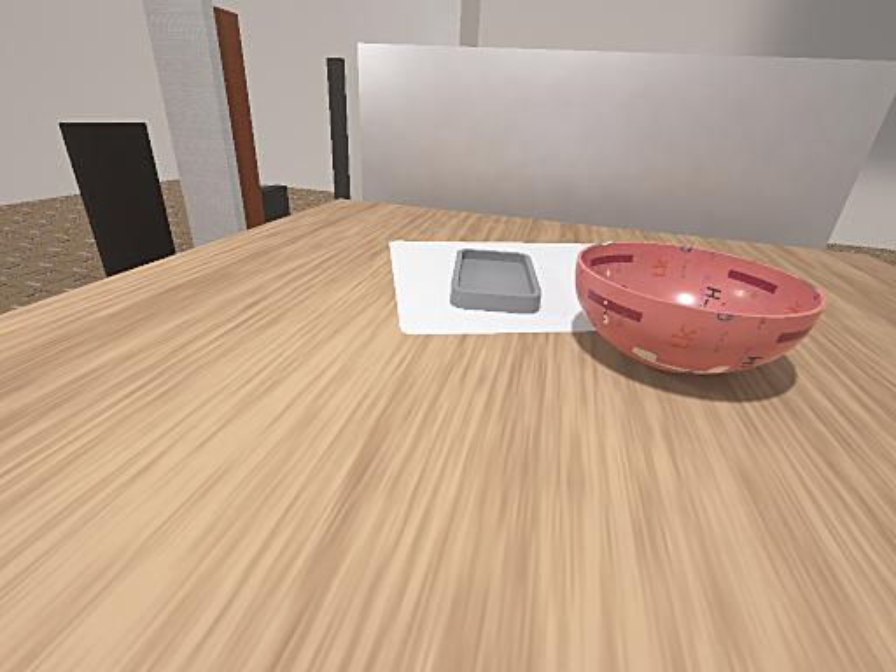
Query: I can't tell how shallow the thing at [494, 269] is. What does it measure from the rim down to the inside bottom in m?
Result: Approximately 0.011 metres
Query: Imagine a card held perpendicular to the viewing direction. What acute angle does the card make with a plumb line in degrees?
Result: Approximately 27 deg
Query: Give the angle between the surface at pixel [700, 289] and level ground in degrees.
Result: Approximately 61 deg
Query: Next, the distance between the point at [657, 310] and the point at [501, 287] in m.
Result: Approximately 0.199 metres
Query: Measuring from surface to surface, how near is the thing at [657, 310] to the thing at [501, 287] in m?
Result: Approximately 0.045 metres
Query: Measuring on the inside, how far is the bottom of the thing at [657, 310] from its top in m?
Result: Approximately 0.065 metres
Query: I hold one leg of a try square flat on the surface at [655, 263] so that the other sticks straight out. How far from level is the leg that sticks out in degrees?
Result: Approximately 11 deg
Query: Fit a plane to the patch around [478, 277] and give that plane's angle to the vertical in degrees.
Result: Approximately 90 deg
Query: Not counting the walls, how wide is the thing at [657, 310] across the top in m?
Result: Approximately 0.157 metres
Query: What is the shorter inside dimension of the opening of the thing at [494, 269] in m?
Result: Approximately 0.074 metres
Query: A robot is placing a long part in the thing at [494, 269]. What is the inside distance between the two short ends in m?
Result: Approximately 0.134 metres
